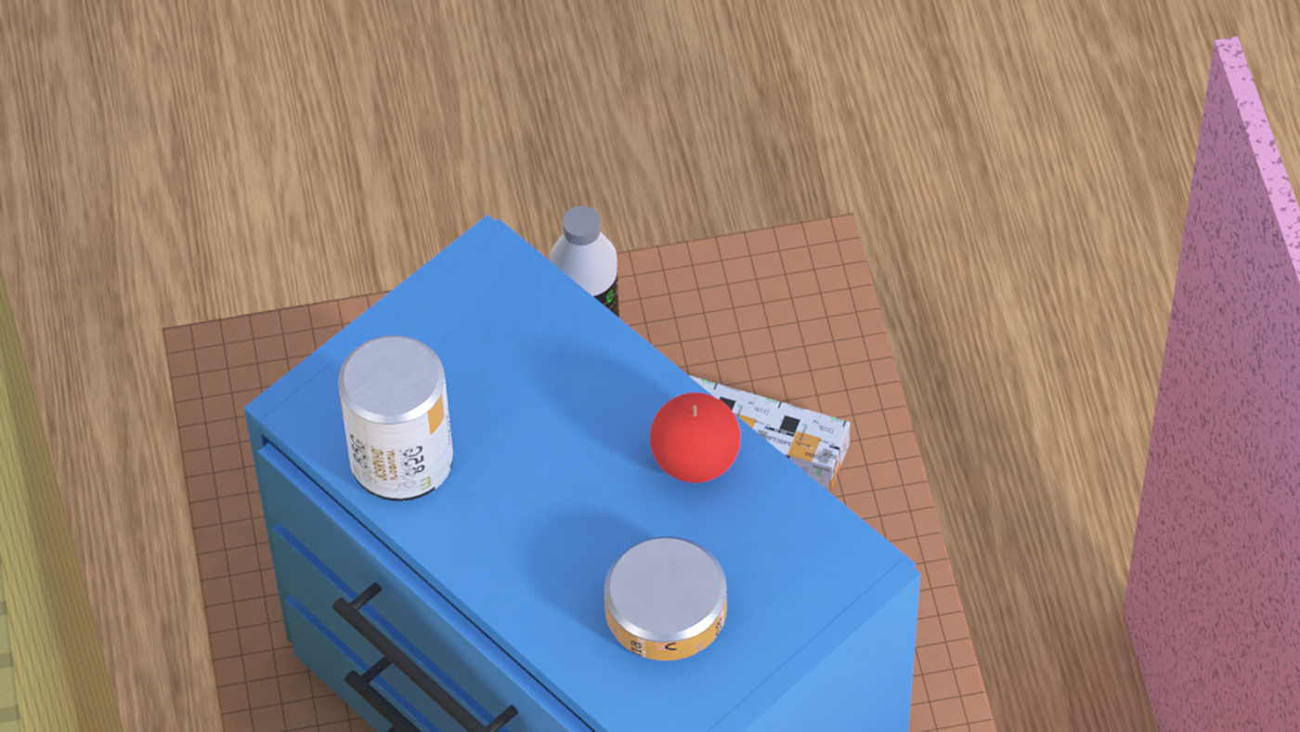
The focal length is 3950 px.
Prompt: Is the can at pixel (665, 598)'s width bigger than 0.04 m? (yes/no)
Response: yes

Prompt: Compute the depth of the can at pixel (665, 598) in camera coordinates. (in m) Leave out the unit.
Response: 2.73

